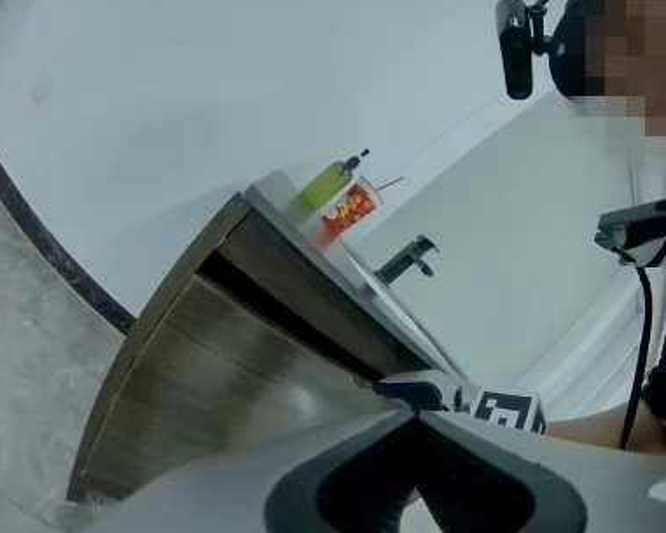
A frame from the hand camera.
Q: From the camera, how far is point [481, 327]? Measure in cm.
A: 123.3
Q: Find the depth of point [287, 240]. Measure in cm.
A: 24.2
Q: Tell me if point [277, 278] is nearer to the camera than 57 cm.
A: Yes.
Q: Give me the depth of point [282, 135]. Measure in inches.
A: 27.8
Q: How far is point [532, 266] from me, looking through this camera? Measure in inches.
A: 44.7
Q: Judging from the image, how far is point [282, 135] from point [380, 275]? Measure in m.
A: 0.470
